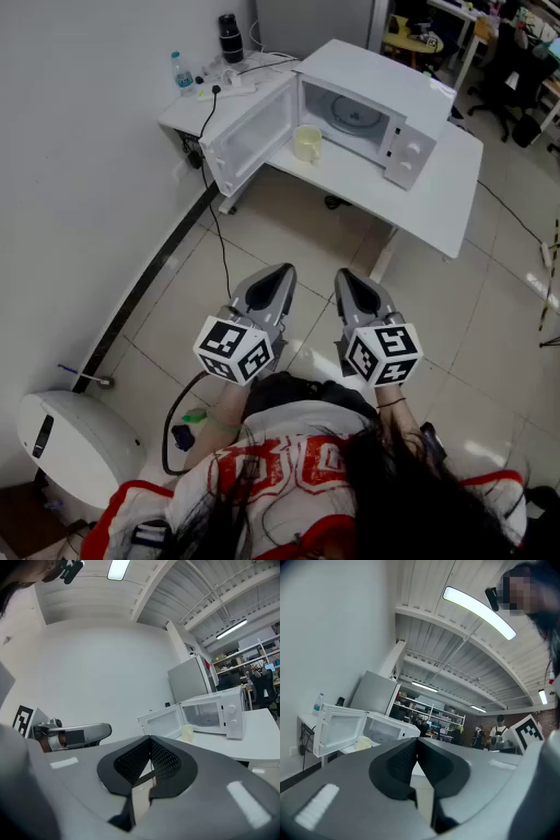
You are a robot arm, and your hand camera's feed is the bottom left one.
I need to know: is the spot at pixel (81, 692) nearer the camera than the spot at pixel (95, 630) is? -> Yep
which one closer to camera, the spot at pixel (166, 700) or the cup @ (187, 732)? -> cup @ (187, 732)
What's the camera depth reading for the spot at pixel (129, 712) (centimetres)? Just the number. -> 98.8
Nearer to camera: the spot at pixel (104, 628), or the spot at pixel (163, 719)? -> spot at pixel (163, 719)
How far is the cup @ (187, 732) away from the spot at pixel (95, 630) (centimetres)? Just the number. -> 173.4
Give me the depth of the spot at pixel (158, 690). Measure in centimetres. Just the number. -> 117.6
